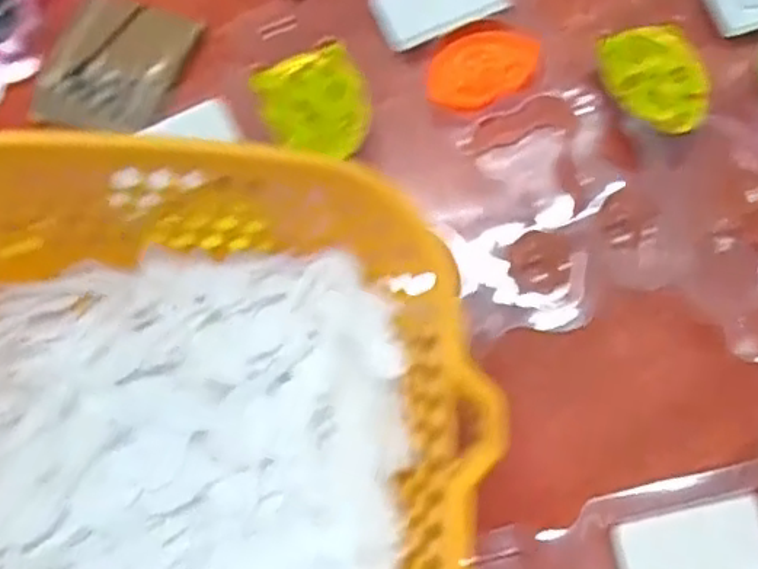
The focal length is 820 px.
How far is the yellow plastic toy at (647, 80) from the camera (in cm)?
33.4
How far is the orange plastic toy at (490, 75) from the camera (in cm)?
34.0
